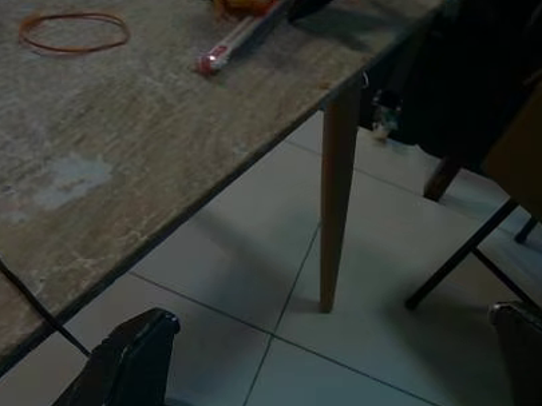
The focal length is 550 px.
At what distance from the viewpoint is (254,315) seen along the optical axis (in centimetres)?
99.6

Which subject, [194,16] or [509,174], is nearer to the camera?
[194,16]

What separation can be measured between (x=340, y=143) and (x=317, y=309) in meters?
0.411

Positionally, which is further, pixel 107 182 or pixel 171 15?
pixel 171 15

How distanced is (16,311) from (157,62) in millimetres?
140

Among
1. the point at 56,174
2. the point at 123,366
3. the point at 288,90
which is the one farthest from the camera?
the point at 288,90

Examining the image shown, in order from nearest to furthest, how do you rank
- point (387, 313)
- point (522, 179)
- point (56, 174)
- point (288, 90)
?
point (56, 174)
point (288, 90)
point (522, 179)
point (387, 313)

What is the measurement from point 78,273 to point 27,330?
24 mm

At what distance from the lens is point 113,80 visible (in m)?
0.239

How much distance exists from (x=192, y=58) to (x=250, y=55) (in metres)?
0.032

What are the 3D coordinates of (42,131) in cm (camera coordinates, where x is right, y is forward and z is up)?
(-8.8, 20.9, 2.7)

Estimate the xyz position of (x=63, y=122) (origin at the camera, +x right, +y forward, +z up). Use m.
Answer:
(-0.081, 0.215, 0.032)

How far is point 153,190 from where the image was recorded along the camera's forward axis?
0.201 metres

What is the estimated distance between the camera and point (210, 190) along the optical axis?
0.209 m

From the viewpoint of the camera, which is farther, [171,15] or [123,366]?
[171,15]

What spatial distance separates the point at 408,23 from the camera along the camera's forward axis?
0.351 metres

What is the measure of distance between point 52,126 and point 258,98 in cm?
9.3

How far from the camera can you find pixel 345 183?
0.806 metres

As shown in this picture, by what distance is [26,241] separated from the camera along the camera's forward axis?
0.578 ft

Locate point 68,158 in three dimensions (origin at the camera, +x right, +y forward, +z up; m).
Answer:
(-0.075, 0.202, 0.017)

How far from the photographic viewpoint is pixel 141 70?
0.248 m

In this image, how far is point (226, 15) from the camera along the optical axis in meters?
0.303

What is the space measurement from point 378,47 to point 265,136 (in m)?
0.121
